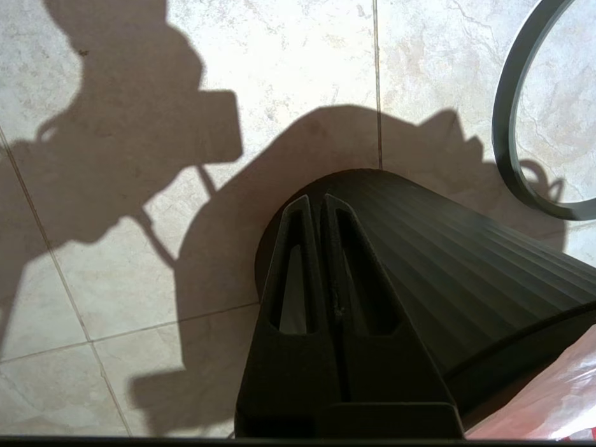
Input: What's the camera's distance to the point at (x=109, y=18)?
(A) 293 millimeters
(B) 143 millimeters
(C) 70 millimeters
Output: (A)
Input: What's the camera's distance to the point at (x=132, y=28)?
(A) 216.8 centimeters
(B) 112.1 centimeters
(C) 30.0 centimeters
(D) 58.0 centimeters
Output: (C)
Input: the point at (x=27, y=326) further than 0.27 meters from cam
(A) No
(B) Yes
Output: (B)
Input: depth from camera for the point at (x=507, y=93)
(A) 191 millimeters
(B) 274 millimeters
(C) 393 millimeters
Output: (C)
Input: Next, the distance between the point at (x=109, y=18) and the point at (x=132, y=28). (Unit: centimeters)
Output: 1.7 centimeters
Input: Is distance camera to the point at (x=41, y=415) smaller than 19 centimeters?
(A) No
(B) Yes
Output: (A)
